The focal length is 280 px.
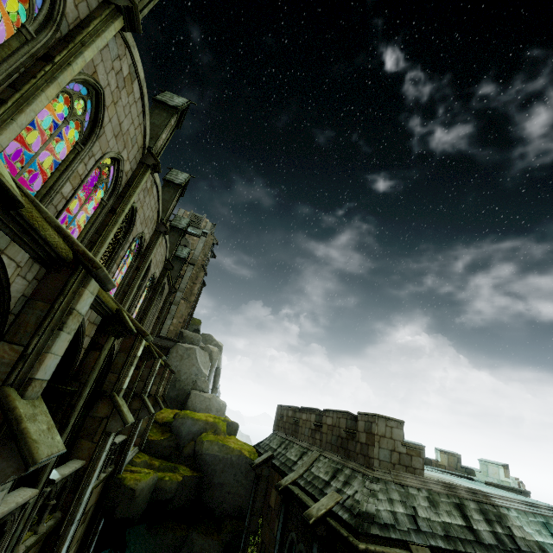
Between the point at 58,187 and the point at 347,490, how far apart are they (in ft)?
46.3

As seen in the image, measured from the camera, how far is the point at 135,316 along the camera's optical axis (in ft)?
69.3

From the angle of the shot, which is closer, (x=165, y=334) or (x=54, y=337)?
(x=54, y=337)

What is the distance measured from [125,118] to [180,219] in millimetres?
15449

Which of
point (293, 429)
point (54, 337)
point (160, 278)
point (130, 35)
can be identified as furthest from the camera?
point (160, 278)

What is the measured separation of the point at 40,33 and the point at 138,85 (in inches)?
198

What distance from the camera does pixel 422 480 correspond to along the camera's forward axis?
10.4 m

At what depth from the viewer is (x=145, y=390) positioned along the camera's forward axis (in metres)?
14.7

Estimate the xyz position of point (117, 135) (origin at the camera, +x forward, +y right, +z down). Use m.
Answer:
(10.56, -6.06, -5.40)

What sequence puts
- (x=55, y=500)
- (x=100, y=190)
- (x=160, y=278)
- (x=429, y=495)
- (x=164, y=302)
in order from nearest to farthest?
1. (x=55, y=500)
2. (x=429, y=495)
3. (x=100, y=190)
4. (x=160, y=278)
5. (x=164, y=302)

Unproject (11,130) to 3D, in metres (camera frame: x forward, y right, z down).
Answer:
(5.77, -5.52, -3.04)

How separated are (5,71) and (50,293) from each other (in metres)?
5.10

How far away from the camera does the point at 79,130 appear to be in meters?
8.80

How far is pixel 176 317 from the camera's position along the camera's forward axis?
31.3 meters

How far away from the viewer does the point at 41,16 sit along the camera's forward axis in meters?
6.30

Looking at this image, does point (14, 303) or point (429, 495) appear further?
point (429, 495)

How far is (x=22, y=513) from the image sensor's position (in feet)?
18.8

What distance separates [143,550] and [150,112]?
24342mm

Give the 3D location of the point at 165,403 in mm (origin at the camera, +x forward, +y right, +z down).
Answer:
(24891, -9995, 11473)

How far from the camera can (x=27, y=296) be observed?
4.39 m

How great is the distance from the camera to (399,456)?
10.7 metres

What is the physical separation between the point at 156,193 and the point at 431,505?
1940 cm

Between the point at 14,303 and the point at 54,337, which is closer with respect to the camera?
the point at 14,303
